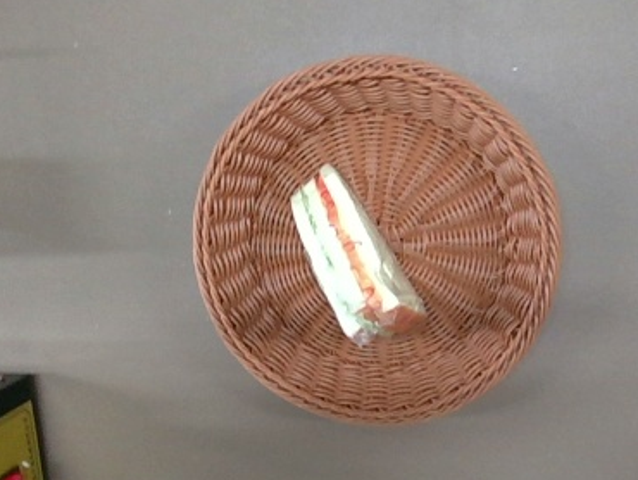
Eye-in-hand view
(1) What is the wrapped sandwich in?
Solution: A woven basket
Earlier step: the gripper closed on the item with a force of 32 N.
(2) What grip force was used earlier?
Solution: 32 N
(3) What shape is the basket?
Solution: The basket is round.
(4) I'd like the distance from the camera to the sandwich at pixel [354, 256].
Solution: 49.2 centimetres
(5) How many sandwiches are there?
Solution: One
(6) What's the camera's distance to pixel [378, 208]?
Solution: 57.0 centimetres
